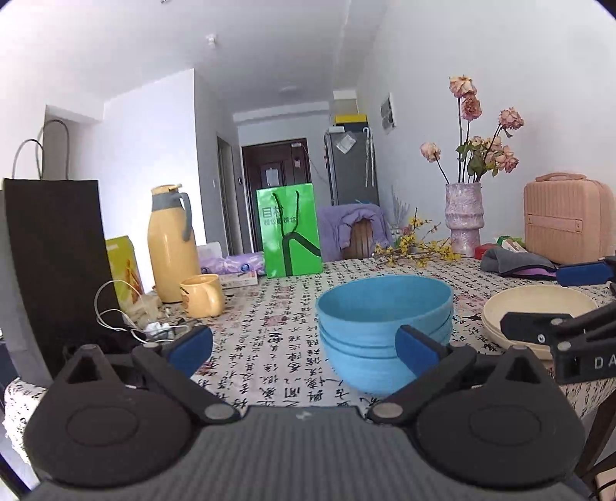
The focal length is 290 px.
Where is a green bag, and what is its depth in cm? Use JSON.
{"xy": [287, 214], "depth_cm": 82.9}
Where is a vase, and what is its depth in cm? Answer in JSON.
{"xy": [465, 204], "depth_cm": 77.3}
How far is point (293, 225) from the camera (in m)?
0.834
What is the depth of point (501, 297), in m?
0.388
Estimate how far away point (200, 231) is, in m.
2.919
